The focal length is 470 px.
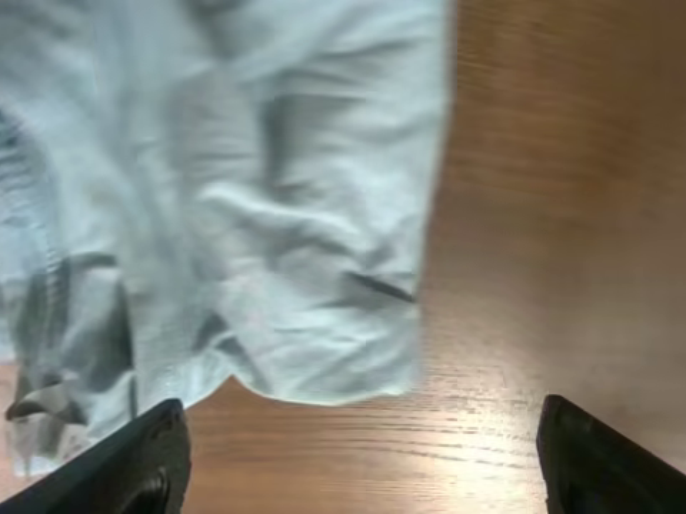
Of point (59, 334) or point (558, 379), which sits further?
point (558, 379)

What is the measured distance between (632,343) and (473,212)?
5.19 inches

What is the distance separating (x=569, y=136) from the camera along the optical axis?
0.220 m

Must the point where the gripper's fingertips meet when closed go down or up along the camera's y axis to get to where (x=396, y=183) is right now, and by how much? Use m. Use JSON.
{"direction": "up", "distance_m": 0.069}

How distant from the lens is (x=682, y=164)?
0.229 m

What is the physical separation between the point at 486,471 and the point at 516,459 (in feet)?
0.067

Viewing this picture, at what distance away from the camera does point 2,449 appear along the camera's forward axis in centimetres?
25.0

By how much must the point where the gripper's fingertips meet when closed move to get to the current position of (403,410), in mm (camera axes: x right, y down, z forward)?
(31, 54, 168)

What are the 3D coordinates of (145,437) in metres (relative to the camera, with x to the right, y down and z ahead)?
(-0.033, 0.030, 0.079)

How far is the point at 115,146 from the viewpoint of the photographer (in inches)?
8.06

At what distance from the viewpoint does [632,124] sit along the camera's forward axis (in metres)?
0.220

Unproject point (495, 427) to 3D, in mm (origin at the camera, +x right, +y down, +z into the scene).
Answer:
(91, 102, 272)

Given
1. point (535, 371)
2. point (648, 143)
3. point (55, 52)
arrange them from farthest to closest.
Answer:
1. point (535, 371)
2. point (648, 143)
3. point (55, 52)

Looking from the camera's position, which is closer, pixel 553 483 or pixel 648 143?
pixel 553 483

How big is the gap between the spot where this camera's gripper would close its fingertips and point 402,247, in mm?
143

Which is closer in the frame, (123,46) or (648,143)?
(123,46)

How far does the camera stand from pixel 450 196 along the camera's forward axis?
22.5 cm

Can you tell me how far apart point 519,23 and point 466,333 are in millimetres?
154

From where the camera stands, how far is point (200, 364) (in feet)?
0.781

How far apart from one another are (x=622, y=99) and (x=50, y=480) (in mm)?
254

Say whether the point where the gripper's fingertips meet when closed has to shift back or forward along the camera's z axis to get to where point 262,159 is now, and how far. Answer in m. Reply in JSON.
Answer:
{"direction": "forward", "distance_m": 0.116}

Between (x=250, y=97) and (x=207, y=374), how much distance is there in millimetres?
138

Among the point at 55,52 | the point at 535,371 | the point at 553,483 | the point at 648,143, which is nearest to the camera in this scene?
the point at 553,483

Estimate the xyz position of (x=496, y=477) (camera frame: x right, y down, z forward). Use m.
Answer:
(0.097, 0.139, 0.285)

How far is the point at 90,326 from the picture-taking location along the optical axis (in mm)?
226

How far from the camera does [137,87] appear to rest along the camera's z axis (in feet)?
0.652

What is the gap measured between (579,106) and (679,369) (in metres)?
0.177
